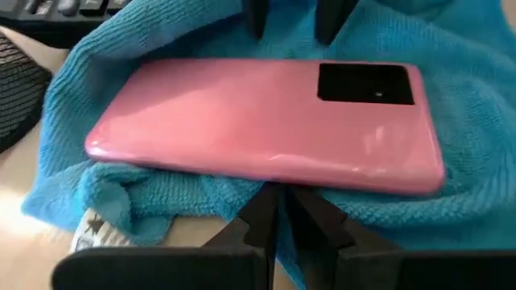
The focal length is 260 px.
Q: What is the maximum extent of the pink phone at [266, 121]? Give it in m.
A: about 0.134 m
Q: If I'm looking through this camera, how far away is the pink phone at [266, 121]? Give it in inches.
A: about 4.1 in
